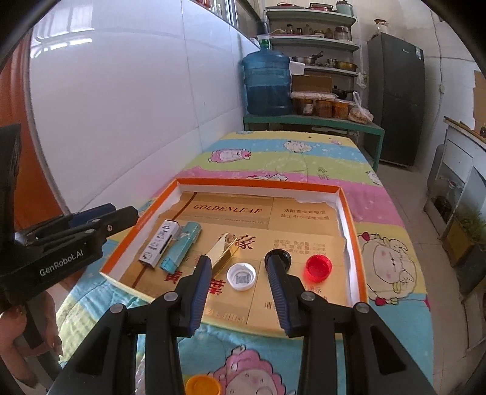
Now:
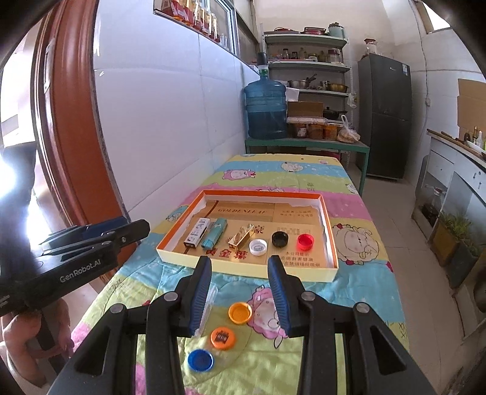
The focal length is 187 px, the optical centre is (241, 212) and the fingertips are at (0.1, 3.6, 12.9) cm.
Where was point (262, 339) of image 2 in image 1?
out of view
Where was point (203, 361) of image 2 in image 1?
out of view
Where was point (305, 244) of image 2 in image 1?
[316, 271]
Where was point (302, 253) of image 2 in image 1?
[312, 287]
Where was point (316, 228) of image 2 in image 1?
[334, 242]
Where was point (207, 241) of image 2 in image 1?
[167, 261]
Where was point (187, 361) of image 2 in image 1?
out of view
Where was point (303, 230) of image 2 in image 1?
[314, 245]
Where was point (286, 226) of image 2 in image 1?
[289, 238]
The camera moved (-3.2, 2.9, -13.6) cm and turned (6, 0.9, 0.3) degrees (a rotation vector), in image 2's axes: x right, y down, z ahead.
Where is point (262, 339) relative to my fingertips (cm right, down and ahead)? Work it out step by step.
Same point in image 1: out of view, so can't triangulate
Depth by eye ≈ 19.3 cm
Right of the camera ≈ 2.6 cm
Down from the camera ≈ 15.9 cm
From the fingertips = (right, down, depth) - fingertips = (2.6, 15.9, 19.3) - (0.1, 3.6, 12.9) = (2.5, 12.3, 6.4) cm
Between the fingers? no
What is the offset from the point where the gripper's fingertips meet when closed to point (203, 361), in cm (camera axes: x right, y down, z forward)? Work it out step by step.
Same point in image 1: out of view, so can't triangulate
Depth by eye ≈ 16.7 cm
Right of the camera ≈ -4.5 cm
Down from the camera ≈ 17.8 cm
From the fingertips = (right, down, depth) - fingertips = (-4.5, 17.8, 16.7) - (0.1, 3.6, 12.9) = (-4.6, 14.2, 3.8) cm
Between the fingers? no
